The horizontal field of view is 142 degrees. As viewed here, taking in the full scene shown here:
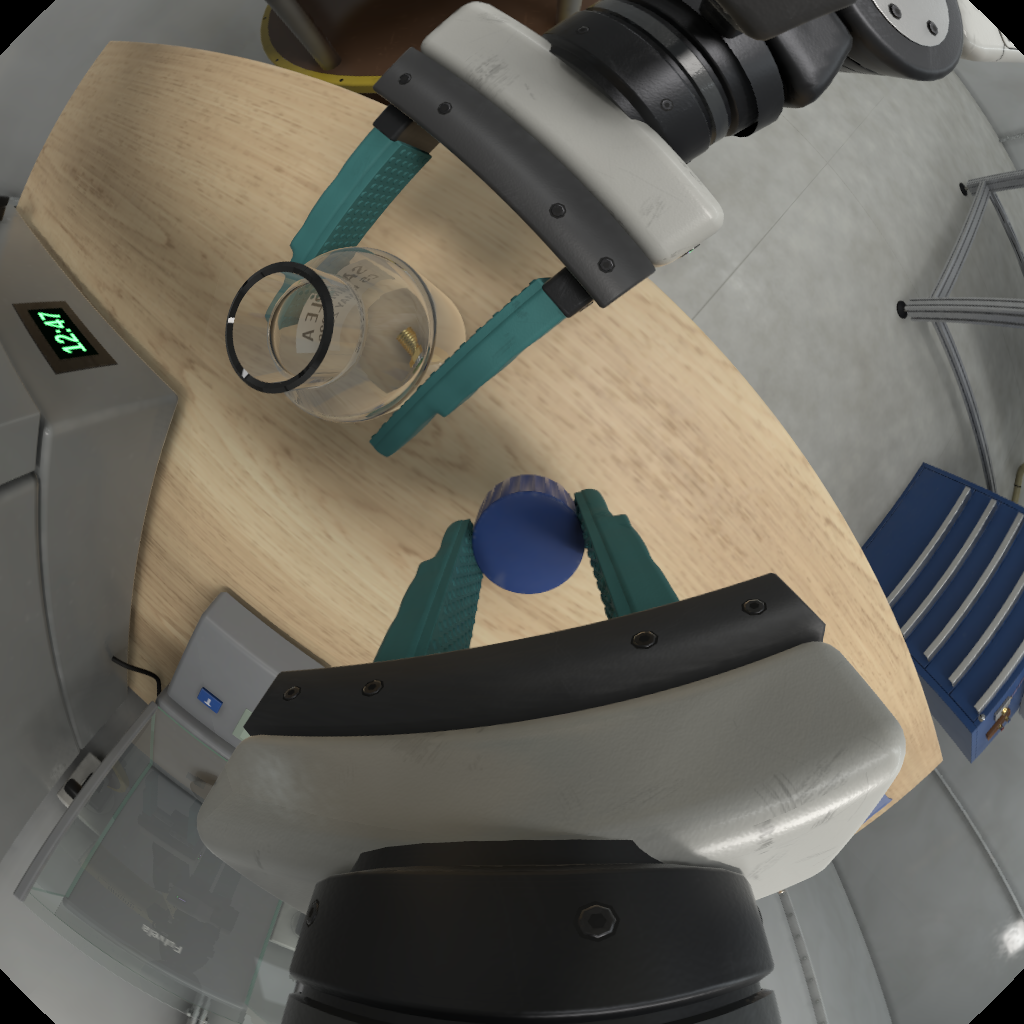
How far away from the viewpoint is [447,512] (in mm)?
254

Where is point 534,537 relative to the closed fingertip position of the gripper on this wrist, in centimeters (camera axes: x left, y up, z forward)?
(-0.2, -0.3, -1.8)

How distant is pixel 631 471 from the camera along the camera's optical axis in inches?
9.52

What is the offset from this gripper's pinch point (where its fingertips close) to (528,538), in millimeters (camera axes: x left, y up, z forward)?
(0, -3, -17)

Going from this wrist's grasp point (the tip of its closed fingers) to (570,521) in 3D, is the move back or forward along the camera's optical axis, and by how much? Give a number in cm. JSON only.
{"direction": "back", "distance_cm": 2.1}

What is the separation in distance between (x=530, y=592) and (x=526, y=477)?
0.050 metres

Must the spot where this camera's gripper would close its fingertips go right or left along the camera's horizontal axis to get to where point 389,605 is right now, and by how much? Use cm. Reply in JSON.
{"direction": "left", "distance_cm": 9.4}

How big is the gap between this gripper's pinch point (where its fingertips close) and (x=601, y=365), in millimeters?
107

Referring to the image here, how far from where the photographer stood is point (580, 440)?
236 mm

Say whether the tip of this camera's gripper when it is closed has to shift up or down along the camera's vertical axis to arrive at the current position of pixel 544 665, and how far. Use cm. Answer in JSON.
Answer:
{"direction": "down", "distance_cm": 1.8}

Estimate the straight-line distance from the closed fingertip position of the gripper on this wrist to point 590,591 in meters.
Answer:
0.107

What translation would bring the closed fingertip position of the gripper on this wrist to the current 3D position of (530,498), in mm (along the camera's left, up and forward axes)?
(0, 13, -23)

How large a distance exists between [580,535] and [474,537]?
4.3 centimetres

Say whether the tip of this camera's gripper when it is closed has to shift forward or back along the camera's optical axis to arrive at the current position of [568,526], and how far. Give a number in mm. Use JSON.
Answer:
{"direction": "back", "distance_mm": 20}

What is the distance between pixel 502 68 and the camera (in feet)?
0.224

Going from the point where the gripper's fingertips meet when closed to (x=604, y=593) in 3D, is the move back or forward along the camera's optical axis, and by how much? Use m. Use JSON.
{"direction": "back", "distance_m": 0.075}

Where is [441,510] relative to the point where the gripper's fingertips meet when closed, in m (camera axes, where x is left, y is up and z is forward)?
(0.051, 0.009, 0.068)

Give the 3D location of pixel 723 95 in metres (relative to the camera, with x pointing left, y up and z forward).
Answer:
(-0.058, 0.115, 0.061)

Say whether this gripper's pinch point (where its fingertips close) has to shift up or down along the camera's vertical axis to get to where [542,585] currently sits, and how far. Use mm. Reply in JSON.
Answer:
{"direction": "down", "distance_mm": 24}

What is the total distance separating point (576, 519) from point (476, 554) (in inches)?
1.73
